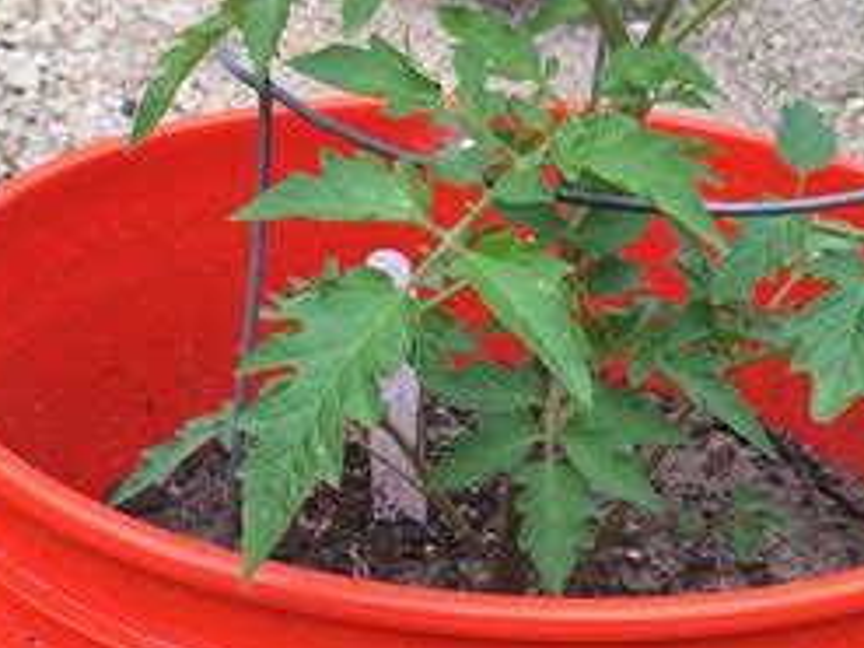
**Question:** Give me the range from the camera to the cage wire ring seen at <627, 197>. Report lengths in centimetres. Round it. Don't use digits.
**Answer:** ninety-two centimetres

